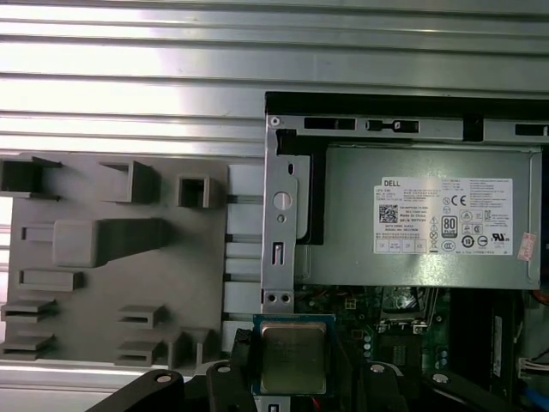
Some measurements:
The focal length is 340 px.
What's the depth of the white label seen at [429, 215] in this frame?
about 18.7 cm
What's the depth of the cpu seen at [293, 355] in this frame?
about 15.0 cm
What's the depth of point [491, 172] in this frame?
about 18.7 cm
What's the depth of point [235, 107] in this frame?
about 34.9 cm
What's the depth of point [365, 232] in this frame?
about 18.7 cm
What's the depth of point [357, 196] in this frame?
about 18.8 cm
